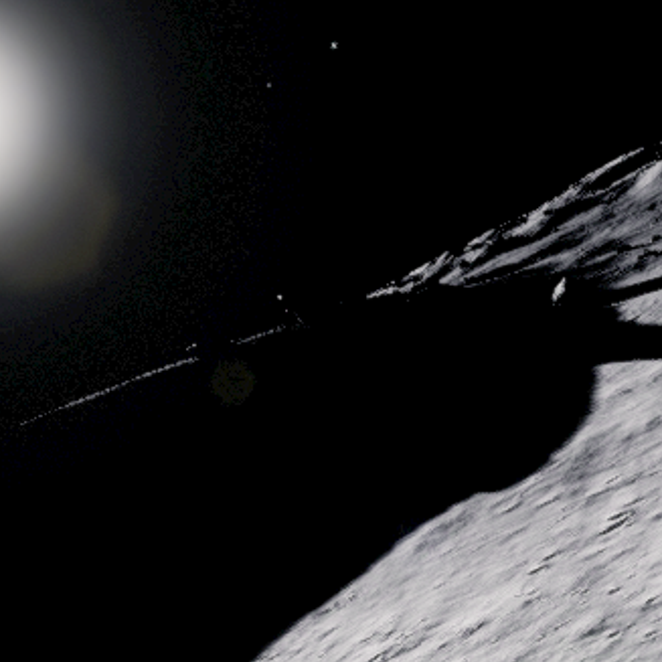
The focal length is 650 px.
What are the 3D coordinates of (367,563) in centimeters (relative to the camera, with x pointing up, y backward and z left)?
(-1257, -3283, -192)

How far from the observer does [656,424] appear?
1290 inches

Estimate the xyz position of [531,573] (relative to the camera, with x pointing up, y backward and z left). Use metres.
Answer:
(-8.89, -22.34, -7.23)

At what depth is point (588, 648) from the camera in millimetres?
15754

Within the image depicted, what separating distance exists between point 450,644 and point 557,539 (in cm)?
692

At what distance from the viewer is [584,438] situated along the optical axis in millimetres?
36209

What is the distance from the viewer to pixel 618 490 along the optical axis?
26.5 metres

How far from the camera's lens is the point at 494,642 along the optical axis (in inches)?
733

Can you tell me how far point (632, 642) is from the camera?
15.1 m

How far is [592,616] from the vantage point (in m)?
17.3

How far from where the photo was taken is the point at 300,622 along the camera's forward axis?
2945 centimetres

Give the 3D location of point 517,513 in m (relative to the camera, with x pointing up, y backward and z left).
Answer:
(-8.75, -29.53, -8.72)

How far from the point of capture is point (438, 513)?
1395 inches

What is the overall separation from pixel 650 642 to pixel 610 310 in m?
50.4
